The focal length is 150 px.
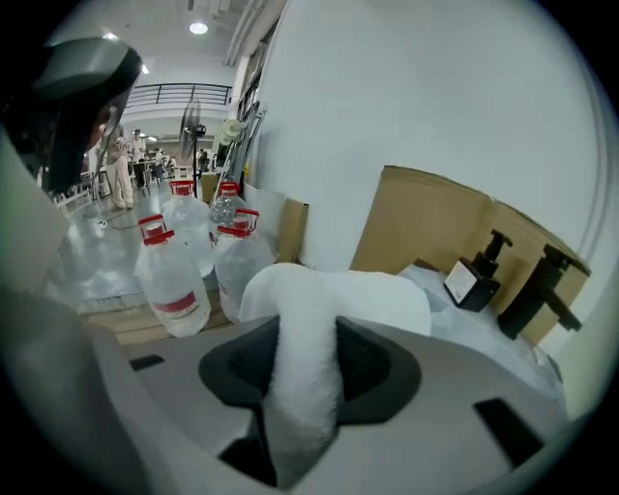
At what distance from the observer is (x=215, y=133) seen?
3.925 metres

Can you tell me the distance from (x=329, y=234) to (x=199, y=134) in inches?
77.25

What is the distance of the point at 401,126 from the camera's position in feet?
1.011

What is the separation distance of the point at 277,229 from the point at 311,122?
2.082ft

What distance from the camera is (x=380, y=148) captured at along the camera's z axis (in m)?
0.380

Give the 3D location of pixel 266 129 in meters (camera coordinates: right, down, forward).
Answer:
(-0.377, -1.020, 1.056)

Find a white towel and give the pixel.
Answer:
[338,296]

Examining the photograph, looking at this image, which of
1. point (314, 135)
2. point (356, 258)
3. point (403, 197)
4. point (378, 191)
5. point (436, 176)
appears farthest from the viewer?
point (314, 135)

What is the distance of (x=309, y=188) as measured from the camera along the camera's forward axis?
0.701m

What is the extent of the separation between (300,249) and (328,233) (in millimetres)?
245

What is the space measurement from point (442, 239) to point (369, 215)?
22.5 centimetres

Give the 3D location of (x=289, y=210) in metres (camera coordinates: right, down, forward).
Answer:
(-0.110, -0.194, 0.798)

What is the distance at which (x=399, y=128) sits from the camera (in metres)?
0.314

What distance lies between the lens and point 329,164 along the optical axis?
569 mm

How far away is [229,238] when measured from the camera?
506mm

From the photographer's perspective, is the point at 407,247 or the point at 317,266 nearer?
the point at 407,247

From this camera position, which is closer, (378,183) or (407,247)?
(407,247)

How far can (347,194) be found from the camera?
521mm
